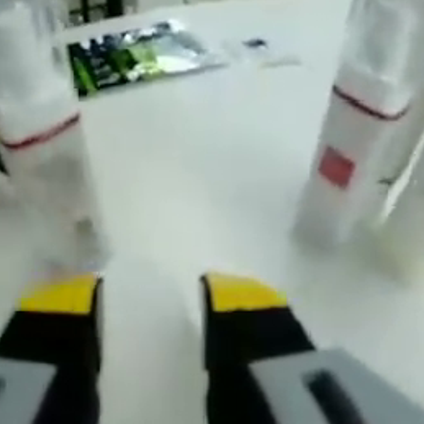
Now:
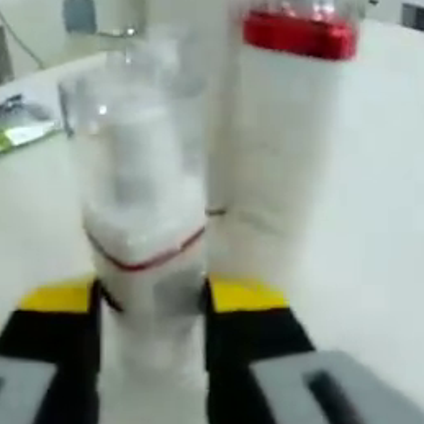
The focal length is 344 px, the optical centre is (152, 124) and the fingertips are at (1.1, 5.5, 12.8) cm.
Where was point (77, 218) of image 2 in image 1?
[231, 160]
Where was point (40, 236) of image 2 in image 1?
[184, 171]
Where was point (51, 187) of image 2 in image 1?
[203, 122]
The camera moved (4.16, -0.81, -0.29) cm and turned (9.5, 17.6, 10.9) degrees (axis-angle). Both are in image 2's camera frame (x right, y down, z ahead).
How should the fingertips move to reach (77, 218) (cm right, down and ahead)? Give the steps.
Same point in image 1: (231, 160)
Lens distortion: too large to triangulate
Depth ≈ 21.9 cm
Right of the camera ≈ -5.0 cm
Down from the camera ≈ 6.3 cm
Offset = (right, down, depth) − fingertips = (-5.0, 6.3, 21.9) − (1.1, 5.5, 12.8) = (-6.1, 0.8, 9.1) cm
Between the fingers? no
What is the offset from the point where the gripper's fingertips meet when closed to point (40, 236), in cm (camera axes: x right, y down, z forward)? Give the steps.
Same point in image 1: (184, 171)
Lens distortion: too large to triangulate
Depth ≈ 20.5 cm
Right of the camera ≈ -7.3 cm
Down from the camera ≈ 7.2 cm
Offset = (right, down, depth) − fingertips = (-7.3, 7.2, 20.5) − (1.1, 5.5, 12.8) = (-8.4, 1.7, 7.7) cm
Between the fingers? no
